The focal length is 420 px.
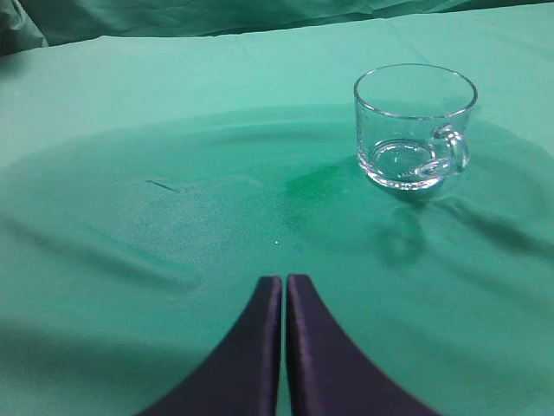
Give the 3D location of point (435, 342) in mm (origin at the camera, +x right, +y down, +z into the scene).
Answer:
(90, 84, 244)

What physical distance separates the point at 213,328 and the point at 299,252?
0.263 ft

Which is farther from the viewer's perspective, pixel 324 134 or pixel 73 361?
pixel 324 134

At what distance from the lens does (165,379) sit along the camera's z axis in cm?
23.7

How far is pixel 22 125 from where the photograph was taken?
46.4 cm

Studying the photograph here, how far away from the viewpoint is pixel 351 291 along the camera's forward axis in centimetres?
27.4

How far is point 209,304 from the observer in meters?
0.274

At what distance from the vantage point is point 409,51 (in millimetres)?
552

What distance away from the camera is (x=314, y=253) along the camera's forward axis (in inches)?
11.88

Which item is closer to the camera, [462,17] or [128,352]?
[128,352]

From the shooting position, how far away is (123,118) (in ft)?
1.526

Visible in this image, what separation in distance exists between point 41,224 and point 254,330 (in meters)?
0.314

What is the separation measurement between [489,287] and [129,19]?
652 mm

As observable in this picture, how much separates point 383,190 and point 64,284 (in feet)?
0.811

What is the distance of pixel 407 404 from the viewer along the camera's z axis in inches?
2.51

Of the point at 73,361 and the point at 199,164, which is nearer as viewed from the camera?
the point at 73,361

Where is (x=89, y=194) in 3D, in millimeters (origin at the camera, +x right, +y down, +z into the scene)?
(-161, 1, 368)
